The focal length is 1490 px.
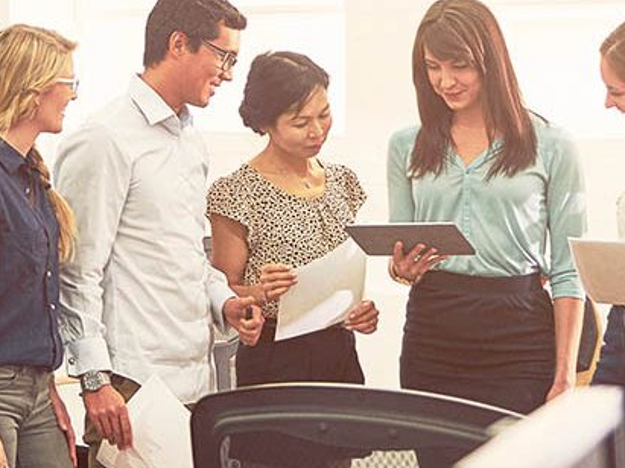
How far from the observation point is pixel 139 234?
2.93m

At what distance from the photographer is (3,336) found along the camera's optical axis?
2753mm

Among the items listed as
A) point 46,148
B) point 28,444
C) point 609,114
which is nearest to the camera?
point 28,444

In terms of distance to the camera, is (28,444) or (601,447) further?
(28,444)

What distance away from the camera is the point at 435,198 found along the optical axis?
318 centimetres

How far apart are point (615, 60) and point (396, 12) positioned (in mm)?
1886

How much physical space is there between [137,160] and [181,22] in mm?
301

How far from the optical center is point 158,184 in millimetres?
2938

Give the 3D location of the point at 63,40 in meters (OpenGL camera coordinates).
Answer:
(-0.49, 0.38, -2.91)

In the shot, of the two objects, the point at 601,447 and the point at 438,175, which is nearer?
the point at 601,447

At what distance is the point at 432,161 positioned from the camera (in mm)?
3186

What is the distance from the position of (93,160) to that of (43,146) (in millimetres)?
3362

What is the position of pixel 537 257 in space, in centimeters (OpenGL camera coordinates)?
(47, -5, -314)

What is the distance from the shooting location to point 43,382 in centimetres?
285

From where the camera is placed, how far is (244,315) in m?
3.08

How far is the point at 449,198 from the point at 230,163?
2.49 metres

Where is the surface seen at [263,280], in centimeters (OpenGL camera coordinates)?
(-10, -10, -317)

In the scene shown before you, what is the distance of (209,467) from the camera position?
174cm

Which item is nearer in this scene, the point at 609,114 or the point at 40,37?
the point at 40,37

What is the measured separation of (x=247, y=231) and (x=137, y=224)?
1.29 ft

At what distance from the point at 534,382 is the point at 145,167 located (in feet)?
3.00

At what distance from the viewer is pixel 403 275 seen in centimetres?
310

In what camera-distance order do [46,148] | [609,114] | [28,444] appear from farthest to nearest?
[46,148] → [609,114] → [28,444]
